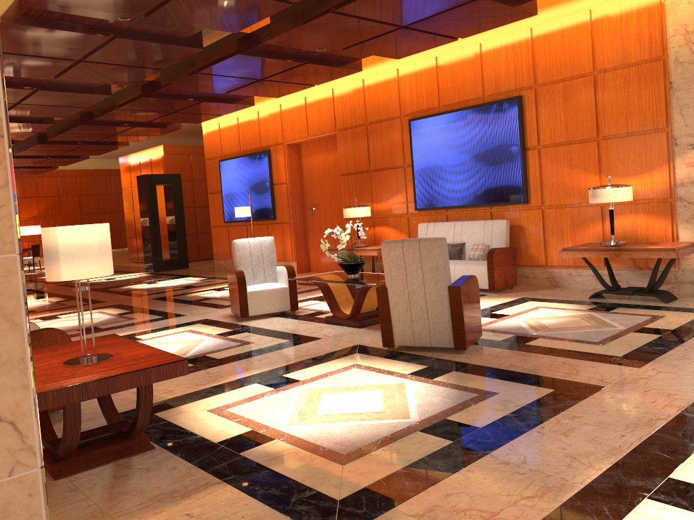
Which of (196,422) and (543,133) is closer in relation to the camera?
(196,422)

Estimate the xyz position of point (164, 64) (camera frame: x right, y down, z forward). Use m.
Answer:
(-2.36, -2.21, 7.74)

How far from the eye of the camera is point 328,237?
38.9ft

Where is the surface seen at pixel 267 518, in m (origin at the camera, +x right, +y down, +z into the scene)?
(-0.33, 1.17, 2.48)

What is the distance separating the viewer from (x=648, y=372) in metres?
4.03

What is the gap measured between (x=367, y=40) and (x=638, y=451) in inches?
229

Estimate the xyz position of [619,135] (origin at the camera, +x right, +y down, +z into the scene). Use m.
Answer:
(3.26, -1.20, 7.19)

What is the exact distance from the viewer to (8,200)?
1.63m

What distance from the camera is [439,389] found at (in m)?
4.00

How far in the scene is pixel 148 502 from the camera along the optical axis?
8.87 ft

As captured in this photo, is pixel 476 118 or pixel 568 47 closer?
pixel 568 47

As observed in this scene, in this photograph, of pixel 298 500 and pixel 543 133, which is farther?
pixel 543 133

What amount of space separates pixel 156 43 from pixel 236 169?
259 inches

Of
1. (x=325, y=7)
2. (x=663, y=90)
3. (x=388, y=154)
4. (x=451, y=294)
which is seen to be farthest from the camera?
(x=388, y=154)

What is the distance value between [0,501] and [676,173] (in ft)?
23.3

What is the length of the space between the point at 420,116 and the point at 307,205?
145 inches

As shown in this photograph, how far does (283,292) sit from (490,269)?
2681mm

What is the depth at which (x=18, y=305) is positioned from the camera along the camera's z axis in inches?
64.4

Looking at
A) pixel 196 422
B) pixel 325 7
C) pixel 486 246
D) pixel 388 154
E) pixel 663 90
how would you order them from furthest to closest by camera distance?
pixel 388 154 > pixel 486 246 > pixel 663 90 > pixel 325 7 > pixel 196 422

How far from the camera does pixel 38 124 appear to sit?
37.4 feet

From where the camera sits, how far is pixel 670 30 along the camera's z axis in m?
6.69

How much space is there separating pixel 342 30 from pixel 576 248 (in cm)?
363

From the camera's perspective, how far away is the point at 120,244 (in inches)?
1034
